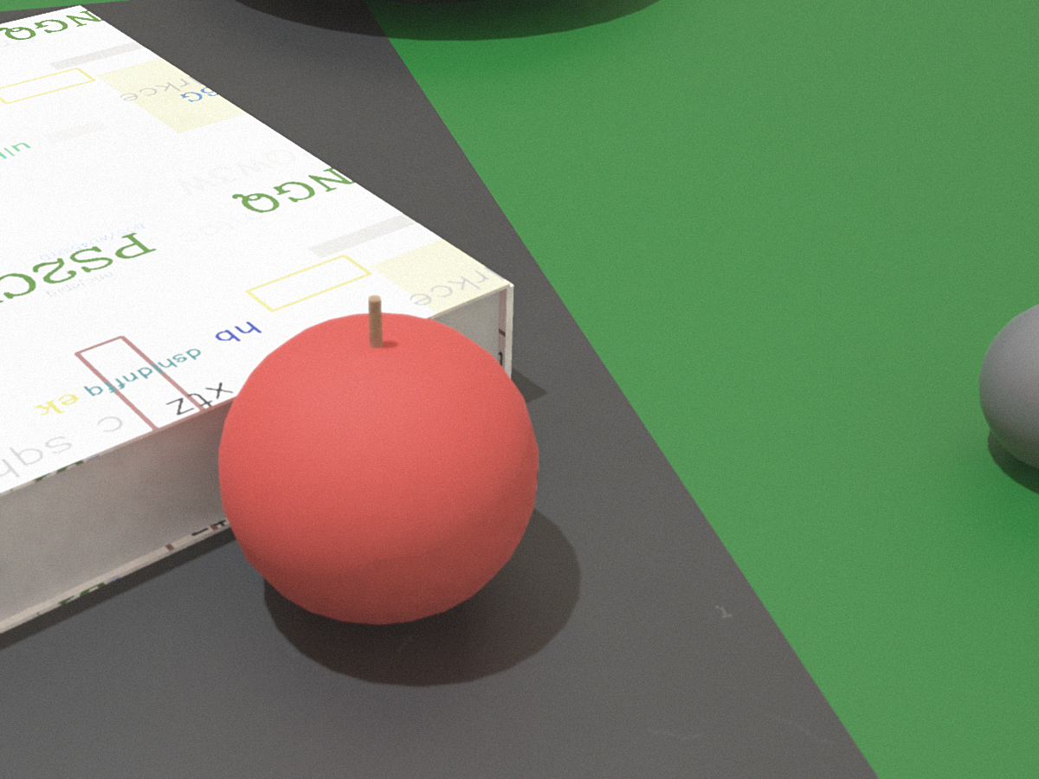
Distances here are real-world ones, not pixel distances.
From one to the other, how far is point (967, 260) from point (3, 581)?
27.4 cm

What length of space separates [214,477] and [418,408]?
0.221ft

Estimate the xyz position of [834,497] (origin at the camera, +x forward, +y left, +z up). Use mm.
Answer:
(338, -71, -24)

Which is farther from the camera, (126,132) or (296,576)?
(126,132)

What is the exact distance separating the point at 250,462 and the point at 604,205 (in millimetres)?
201

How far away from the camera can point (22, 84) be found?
1.402 feet

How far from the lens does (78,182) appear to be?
38.0 cm

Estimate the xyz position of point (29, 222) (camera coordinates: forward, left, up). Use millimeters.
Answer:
(363, 118, 40)

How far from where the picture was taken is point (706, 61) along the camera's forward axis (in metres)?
0.538

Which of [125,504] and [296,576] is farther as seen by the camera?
[125,504]

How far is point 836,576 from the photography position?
0.316m

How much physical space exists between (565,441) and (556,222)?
10.6cm

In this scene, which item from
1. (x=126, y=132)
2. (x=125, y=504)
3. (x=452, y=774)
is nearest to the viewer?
(x=452, y=774)

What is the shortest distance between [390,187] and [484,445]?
195 mm

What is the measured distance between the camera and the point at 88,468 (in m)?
0.293

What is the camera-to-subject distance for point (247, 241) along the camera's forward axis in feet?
1.176

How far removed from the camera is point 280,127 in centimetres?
48.4

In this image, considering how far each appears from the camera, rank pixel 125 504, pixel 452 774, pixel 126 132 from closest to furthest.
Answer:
pixel 452 774
pixel 125 504
pixel 126 132

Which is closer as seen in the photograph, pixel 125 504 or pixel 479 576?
pixel 479 576

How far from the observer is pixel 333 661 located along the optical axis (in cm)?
29.2

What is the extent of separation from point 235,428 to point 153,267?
0.082 m

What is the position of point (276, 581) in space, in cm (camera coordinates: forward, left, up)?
(28.1, 4.5, -3.6)

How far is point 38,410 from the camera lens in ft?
0.987
